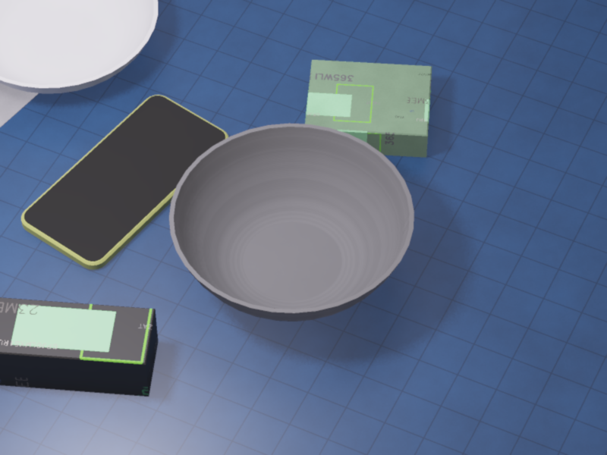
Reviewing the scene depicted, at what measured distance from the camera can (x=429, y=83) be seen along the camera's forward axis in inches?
65.38

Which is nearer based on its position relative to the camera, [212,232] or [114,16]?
[212,232]

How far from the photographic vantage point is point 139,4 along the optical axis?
171.9 cm

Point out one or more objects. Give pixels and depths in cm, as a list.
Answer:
- box [372,103]: 164.9 cm

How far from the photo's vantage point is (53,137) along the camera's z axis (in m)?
1.66

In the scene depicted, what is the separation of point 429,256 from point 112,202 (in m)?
0.23

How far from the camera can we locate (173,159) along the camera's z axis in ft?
5.38

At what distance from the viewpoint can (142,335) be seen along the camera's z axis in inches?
59.18

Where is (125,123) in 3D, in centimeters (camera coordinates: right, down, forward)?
(-12.9, -7.6, 166.1)

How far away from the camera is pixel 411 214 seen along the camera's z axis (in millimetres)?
1546

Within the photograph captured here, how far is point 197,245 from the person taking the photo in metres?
1.57

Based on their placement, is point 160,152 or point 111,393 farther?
point 160,152

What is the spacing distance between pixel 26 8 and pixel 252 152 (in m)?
0.25

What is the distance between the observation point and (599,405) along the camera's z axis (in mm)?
1513

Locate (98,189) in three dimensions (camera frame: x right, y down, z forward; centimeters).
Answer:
(-14.5, -2.7, 162.1)

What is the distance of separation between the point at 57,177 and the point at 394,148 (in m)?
0.24

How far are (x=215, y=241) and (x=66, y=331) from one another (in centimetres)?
13.7

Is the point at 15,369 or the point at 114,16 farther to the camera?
the point at 114,16
